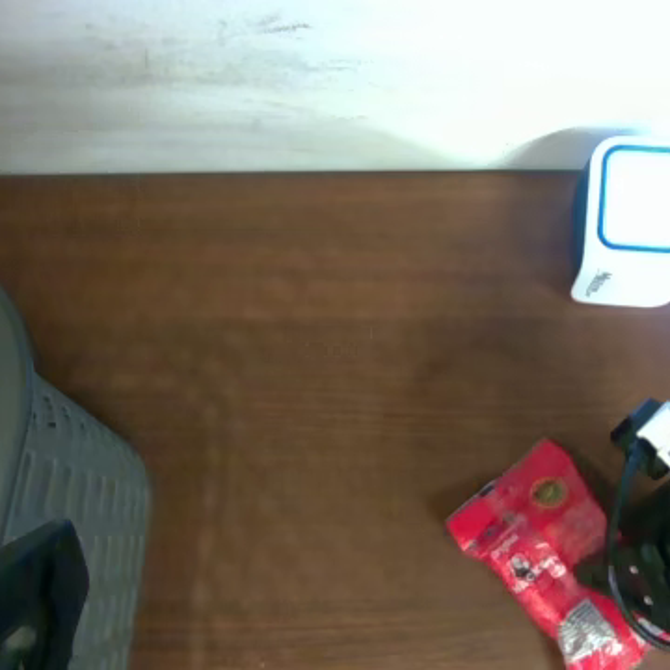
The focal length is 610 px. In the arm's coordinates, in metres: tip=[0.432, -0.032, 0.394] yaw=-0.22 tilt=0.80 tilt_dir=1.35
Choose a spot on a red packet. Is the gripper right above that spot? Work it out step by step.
Red packet: pixel (529, 523)
Where the gripper would land: (384, 554)
Error right in the picture ≈ 0.110 m
Error up in the picture ≈ 0.022 m
Picture right, in the arm's axes = (cos(yaw), sin(yaw)) = (cos(-0.22), sin(-0.22)) = (0.976, -0.218)
Picture up, in the arm's axes = (-sin(yaw), cos(yaw)) = (0.218, 0.976)
Move = error right · picture right + error up · picture up = 0.110 · (0.976, -0.218) + 0.022 · (0.218, 0.976) = (0.112, -0.003) m
Goal = tip + move = (0.432, -0.032) + (0.112, -0.003) = (0.544, -0.035) m
Length of the move = √(0.112² + (-0.003)²) = 0.112 m
Lined up (within 0.02 m)? 0.112 ≥ 0.02, so no
